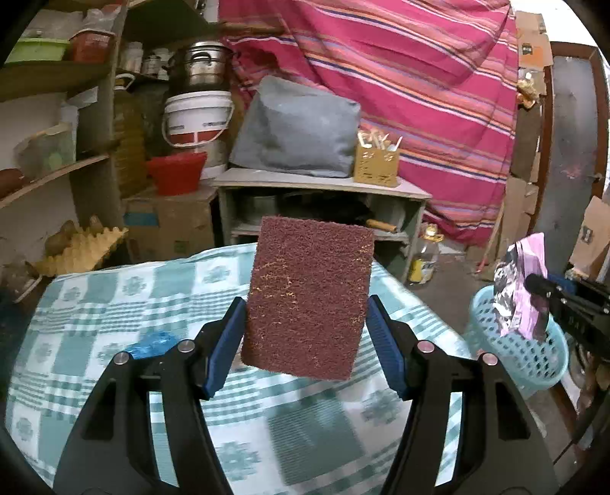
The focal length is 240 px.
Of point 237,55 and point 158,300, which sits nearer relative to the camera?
point 158,300

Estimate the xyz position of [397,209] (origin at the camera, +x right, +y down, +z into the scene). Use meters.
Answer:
(0.365, -0.131, 0.876)

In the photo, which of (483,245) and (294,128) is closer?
(294,128)

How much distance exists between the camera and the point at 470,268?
136.2cm

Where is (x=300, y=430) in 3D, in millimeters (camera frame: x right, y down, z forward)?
(-4, 182, 175)

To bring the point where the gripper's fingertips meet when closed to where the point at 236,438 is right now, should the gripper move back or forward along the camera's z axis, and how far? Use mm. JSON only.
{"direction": "forward", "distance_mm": 29}

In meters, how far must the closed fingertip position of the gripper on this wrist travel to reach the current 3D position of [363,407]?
0.166

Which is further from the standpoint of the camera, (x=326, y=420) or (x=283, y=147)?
(x=283, y=147)

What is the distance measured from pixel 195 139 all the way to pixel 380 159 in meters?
0.707

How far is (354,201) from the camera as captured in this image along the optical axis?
1.016 m

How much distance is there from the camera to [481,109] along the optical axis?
3.024ft

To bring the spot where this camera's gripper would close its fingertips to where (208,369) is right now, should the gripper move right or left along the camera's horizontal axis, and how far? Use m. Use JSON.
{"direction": "left", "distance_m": 0.031}

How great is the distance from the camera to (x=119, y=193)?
59.9 centimetres

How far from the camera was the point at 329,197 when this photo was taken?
105.1 cm

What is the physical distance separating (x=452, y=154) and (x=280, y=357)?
4.505 ft

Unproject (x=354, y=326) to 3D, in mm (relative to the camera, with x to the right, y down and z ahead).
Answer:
(24, 40, 106)

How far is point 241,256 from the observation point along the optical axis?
437 millimetres

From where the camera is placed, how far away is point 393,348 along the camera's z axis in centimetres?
7.2

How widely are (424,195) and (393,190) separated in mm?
130

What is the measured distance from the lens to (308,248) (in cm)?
11.5

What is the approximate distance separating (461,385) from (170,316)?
35.0cm

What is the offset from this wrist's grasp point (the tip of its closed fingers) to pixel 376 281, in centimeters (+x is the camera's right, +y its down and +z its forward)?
(12.4, 3.3, 26.5)

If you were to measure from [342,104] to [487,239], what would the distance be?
1.421m

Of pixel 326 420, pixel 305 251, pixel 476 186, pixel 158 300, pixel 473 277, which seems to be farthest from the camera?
pixel 473 277

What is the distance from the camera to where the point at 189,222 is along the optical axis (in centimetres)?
65.6

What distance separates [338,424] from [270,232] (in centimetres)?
20.3

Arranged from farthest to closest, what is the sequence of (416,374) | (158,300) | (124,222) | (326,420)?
1. (124,222)
2. (158,300)
3. (326,420)
4. (416,374)
